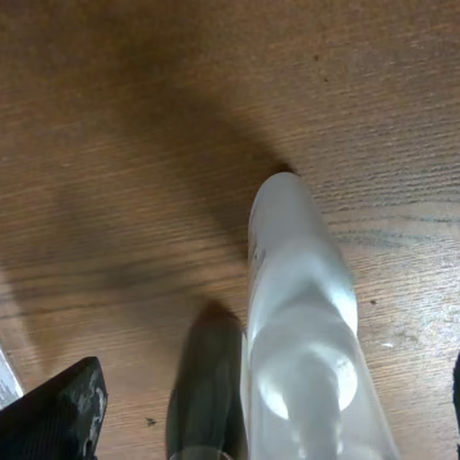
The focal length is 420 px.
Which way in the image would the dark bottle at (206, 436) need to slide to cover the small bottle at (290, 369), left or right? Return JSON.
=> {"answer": "right"}
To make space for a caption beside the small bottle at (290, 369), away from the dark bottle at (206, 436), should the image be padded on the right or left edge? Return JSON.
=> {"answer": "right"}
